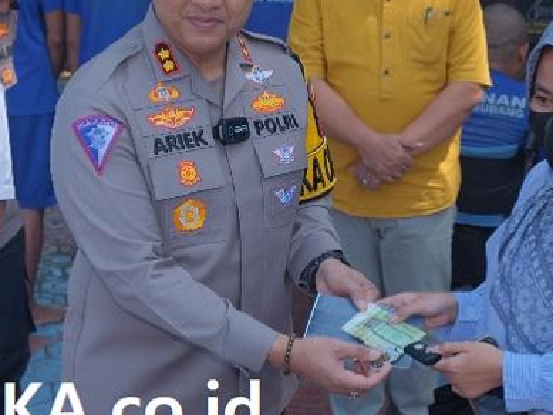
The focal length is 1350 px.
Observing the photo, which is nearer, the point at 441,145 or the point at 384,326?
the point at 384,326

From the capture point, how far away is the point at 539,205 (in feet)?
9.84

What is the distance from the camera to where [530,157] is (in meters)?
5.63

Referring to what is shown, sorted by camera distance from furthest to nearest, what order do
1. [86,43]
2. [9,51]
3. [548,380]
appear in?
1. [86,43]
2. [9,51]
3. [548,380]

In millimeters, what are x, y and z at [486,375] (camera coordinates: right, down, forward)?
(443, 354, 2858)

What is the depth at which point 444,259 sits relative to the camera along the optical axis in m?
5.13

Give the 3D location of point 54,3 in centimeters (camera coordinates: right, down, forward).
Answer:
(-112, -103, 677)

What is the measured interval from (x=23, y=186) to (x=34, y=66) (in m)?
0.59

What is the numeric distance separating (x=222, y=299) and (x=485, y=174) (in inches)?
108

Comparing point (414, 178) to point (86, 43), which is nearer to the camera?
point (414, 178)

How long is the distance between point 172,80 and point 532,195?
2.81ft

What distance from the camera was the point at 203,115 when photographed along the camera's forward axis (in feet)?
10.0

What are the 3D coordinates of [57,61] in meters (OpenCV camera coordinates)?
(-1.12, -0.75, 6.89)

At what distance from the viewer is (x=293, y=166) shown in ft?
10.4

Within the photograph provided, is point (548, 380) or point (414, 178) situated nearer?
point (548, 380)

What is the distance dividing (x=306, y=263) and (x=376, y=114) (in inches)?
72.4

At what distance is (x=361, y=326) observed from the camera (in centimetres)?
303

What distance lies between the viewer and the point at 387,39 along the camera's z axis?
4.99 metres

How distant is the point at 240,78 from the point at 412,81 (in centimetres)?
196

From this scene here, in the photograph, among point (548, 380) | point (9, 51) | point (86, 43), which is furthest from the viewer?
point (86, 43)

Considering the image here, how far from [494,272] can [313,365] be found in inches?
19.8

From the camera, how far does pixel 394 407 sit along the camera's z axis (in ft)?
17.0

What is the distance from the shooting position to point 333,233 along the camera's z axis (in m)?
3.40
